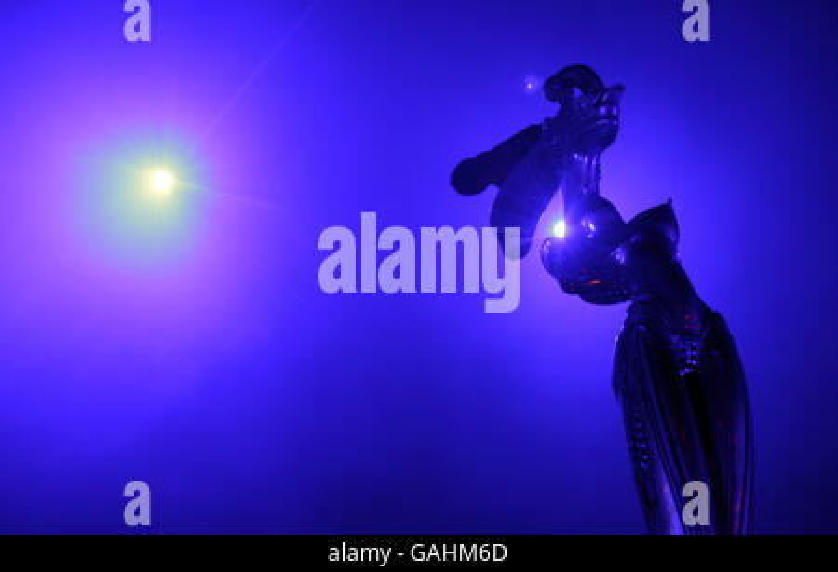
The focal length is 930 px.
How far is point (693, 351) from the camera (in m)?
2.79
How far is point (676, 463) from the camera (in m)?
2.67
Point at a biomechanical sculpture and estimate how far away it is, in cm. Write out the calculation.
Position in the image: (662, 308)
Edge pixels: (546, 84), (740, 531)
Size in the image = sqrt((740 - 546)**2 + (531 - 84)**2) = 487 px
True size ~ 150.0 cm
Distance = focal length * true size / size in the image = 930 * 150.0 / 487 = 286.4 cm
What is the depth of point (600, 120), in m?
3.12
